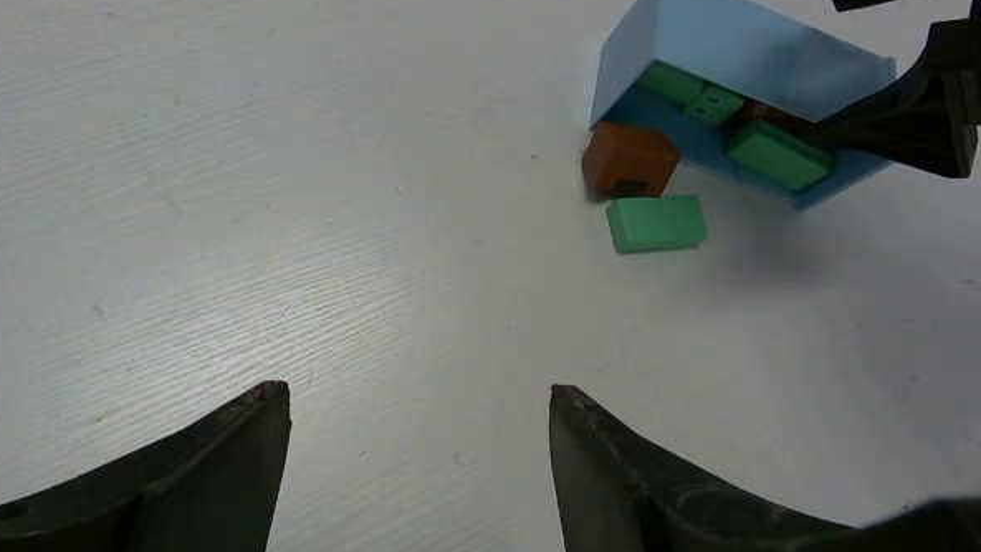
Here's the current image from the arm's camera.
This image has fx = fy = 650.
fingertip approach distance the brown block at (629,161): 230 mm
the green cube at (644,223) distance (gripper tips): 283 mm
claw tip to the blue box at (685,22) distance: 316 mm
